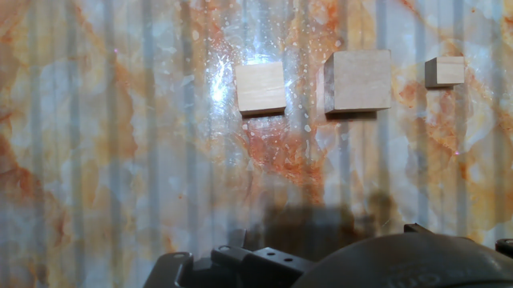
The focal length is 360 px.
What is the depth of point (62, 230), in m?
0.43
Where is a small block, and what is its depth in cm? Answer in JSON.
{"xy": [260, 82], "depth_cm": 37.7}
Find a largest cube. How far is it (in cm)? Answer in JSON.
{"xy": [357, 87], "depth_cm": 36.5}
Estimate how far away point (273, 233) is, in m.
0.43
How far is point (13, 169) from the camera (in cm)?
42.9
